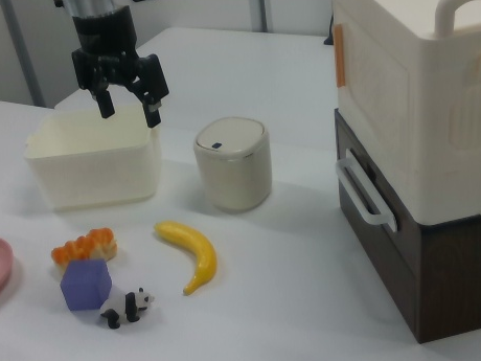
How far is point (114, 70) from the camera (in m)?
0.852
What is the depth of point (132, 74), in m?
0.857
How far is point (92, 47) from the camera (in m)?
0.826
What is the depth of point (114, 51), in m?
0.828
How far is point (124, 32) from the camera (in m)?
0.828
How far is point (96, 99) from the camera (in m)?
0.922
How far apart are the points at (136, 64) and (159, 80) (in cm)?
3.6
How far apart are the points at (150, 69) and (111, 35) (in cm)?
6.5
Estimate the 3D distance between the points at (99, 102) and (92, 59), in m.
0.069
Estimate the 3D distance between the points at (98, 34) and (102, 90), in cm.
12.7
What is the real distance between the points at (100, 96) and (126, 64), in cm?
9.8
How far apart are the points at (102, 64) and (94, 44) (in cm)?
5.0
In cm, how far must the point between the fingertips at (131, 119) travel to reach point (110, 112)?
4.4
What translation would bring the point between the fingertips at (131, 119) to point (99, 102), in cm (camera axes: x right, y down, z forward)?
-4.6, -2.6, 0.2
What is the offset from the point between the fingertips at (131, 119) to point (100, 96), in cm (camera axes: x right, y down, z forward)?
-4.4, -3.4, 0.2
